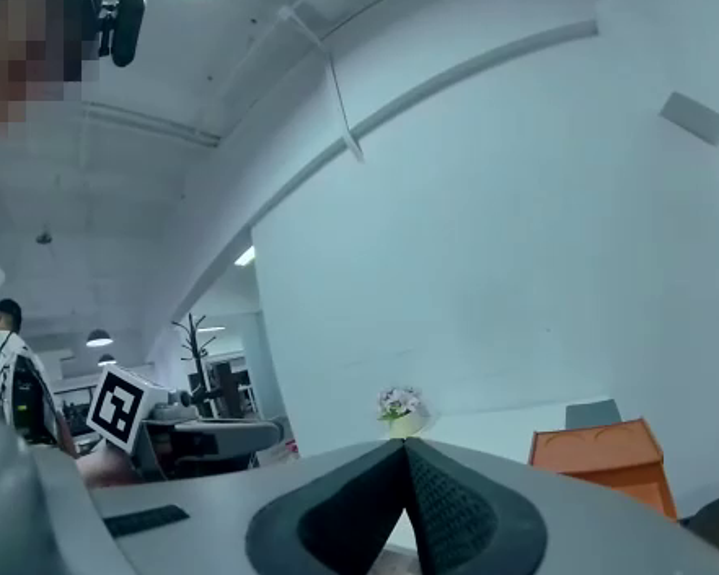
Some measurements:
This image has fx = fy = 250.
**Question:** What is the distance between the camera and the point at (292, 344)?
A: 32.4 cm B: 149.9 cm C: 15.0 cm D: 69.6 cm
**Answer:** B

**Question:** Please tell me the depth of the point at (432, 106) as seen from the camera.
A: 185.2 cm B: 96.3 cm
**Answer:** B

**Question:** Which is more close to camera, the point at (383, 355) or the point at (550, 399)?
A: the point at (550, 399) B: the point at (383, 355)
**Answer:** A

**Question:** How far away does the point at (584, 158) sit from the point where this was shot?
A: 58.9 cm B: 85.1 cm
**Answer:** A

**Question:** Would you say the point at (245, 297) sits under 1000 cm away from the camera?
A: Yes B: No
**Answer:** A

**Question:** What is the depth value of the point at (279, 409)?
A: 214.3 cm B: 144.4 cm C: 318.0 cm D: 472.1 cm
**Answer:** D

